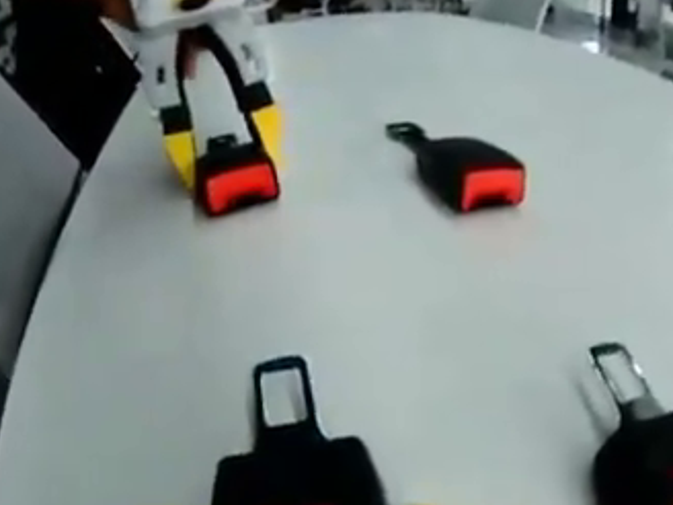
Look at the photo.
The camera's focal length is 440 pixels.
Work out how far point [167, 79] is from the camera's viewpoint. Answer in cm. 28.1
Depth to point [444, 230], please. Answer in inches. 9.5
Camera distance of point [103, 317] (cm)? 20.1
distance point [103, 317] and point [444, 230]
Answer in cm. 19.1
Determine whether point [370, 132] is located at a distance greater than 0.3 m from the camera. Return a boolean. True
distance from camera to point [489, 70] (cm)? 59.9
